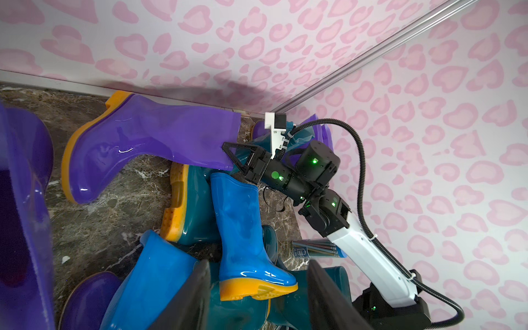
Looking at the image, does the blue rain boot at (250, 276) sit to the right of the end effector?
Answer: nope
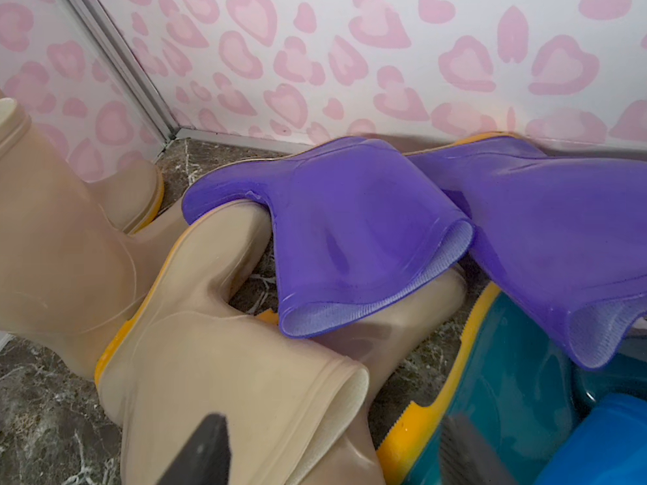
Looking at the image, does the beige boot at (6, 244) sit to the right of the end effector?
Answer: nope
